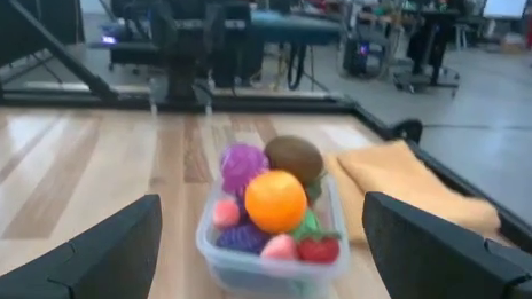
**If you set the orange at (276, 202) next to the strawberry at (317, 249) on a table, which would be smaller?
Options: the orange | the strawberry**
the strawberry

**Which direction on screen, down or up, brings the orange at (276, 202) to the strawberry at (317, 249)?
Options: down | up**
down

